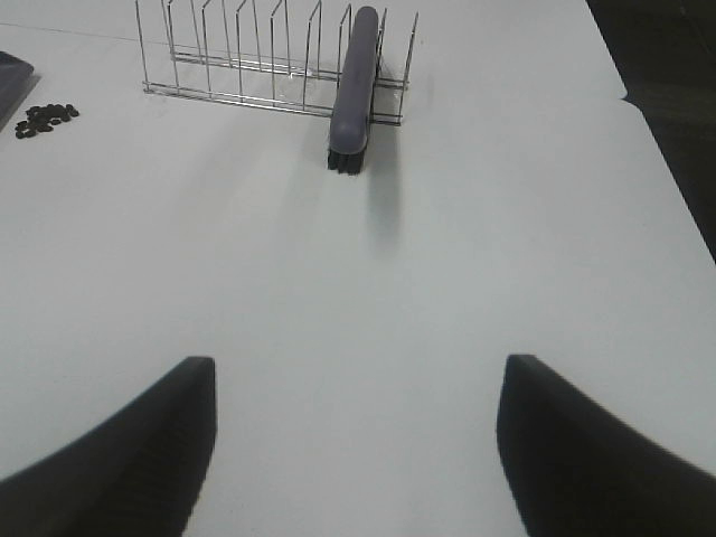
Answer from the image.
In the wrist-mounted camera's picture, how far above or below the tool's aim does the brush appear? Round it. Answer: Up by 0.03 m.
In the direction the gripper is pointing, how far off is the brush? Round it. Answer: Approx. 0.39 m.
